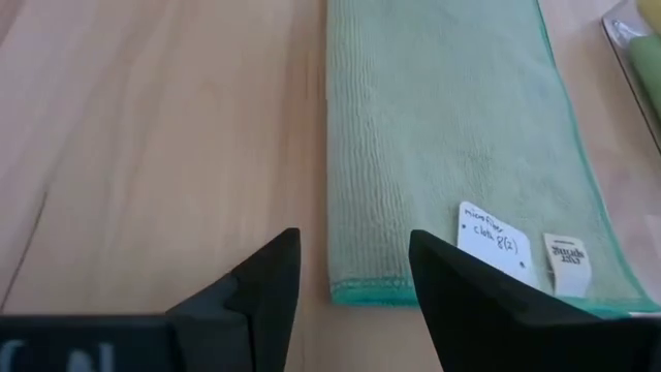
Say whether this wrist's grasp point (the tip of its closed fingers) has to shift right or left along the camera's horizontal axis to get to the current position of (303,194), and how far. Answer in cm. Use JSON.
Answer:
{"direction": "left", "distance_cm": 2.2}

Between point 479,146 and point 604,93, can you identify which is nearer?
point 479,146

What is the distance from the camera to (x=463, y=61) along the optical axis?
214 mm

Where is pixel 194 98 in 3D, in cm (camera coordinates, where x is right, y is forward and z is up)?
(-5.3, 13.1, 3.4)

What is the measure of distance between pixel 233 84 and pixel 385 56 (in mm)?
87

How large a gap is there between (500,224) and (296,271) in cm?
12.8

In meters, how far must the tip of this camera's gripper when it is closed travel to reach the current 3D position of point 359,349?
0.04

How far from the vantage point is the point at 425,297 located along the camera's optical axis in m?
0.10

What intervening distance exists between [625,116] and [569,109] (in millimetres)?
93

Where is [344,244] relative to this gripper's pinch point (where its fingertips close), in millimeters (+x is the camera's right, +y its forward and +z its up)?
(-5, 22, -4)

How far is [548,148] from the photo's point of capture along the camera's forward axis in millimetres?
228

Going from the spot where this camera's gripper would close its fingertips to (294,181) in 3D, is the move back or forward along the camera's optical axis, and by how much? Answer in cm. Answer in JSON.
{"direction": "forward", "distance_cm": 2.9}

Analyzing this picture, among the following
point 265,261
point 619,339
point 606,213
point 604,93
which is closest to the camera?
point 619,339

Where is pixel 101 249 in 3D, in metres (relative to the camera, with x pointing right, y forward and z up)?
(-0.070, 0.102, -0.019)

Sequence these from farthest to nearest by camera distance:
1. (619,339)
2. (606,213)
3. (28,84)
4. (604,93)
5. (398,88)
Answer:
(604,93)
(606,213)
(398,88)
(28,84)
(619,339)

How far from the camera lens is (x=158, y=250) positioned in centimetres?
10.8

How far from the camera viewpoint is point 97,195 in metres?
0.11

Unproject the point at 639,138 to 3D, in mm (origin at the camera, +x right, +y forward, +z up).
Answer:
(278, 297, 42)

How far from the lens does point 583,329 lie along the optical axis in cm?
4.4

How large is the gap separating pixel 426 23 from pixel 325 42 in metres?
0.08

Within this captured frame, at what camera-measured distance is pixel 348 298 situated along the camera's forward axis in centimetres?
12.4

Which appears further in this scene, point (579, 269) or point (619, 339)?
point (579, 269)

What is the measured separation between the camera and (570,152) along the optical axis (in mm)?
239

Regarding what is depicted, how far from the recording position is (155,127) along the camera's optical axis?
121mm

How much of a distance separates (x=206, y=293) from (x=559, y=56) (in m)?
0.34

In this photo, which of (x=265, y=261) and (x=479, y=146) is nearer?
(x=265, y=261)

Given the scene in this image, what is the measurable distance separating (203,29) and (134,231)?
0.09 m
